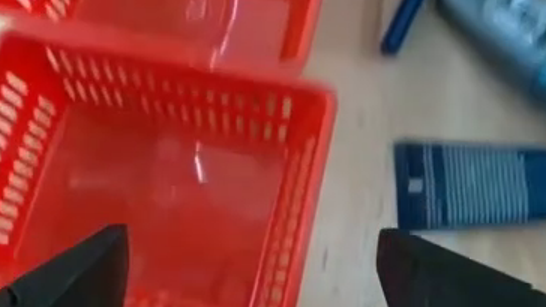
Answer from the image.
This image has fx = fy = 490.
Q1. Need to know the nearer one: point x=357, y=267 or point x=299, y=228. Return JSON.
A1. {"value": "point x=299, y=228"}

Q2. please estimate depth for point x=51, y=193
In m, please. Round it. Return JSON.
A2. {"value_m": 0.25}

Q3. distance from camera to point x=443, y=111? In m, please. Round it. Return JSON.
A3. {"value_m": 0.29}

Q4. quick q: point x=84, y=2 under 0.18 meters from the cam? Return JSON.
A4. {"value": false}

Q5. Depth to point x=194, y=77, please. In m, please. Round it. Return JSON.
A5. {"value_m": 0.22}

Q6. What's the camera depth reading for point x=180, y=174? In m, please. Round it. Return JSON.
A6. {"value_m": 0.26}

